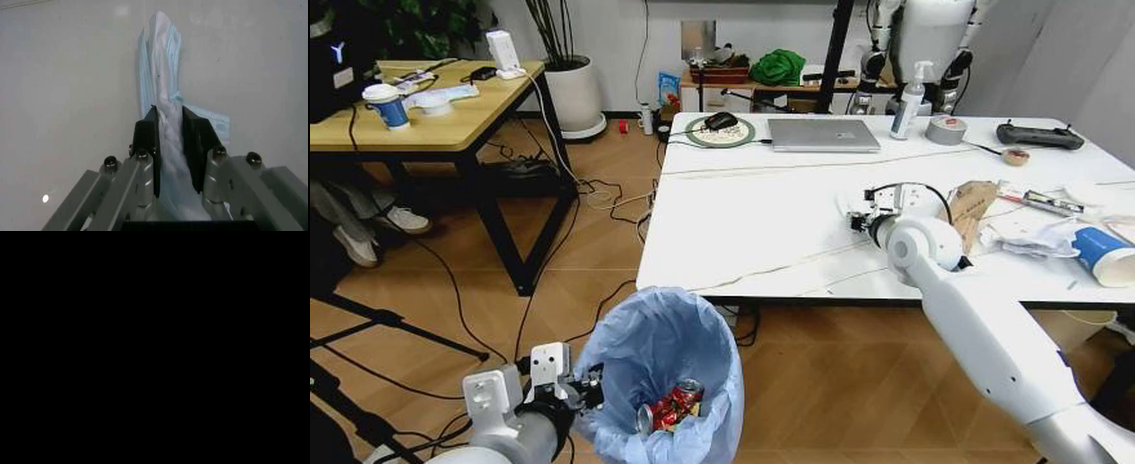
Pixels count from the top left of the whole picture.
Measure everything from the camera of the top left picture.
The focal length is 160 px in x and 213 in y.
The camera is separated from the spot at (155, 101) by 0.140m.
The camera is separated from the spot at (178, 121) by 0.132m.
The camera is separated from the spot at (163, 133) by 0.131m.
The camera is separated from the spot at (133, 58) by 0.170m.
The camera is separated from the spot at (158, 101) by 0.138m.
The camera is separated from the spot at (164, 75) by 0.142m.
